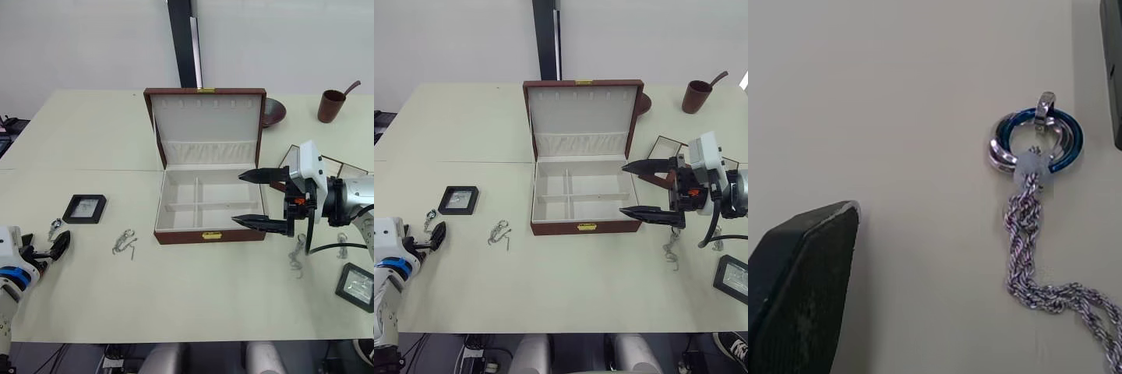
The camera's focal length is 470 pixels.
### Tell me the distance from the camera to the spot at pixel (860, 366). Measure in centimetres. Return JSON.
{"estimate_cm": 9.3}

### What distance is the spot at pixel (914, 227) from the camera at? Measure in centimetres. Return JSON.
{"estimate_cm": 11.1}

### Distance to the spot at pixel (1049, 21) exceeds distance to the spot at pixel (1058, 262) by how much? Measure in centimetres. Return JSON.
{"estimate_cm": 5.1}

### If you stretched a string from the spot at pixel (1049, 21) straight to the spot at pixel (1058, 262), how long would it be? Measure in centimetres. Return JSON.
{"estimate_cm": 8.9}

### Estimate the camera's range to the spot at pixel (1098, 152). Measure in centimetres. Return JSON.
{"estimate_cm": 11.7}

